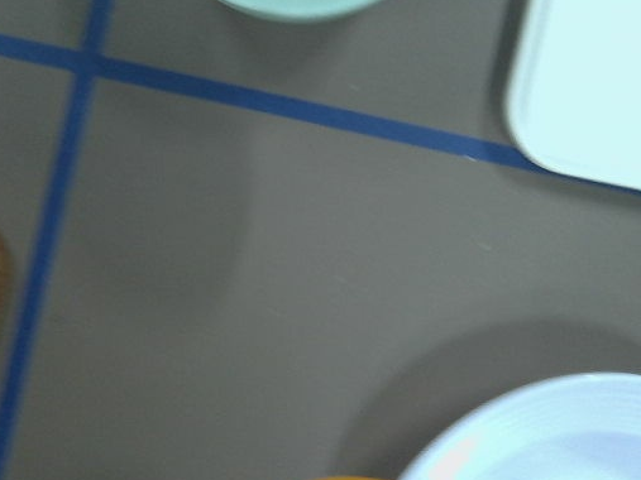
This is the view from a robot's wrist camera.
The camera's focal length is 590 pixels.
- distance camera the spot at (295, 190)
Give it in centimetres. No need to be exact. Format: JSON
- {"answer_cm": 29}
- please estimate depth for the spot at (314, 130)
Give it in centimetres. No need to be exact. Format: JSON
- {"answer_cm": 29}
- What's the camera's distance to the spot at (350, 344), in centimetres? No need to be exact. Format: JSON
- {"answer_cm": 29}
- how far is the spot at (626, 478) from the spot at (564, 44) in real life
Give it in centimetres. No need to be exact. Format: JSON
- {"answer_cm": 21}
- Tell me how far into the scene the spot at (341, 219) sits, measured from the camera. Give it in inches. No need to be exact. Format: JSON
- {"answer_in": 11}
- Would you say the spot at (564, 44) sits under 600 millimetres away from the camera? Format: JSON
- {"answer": true}
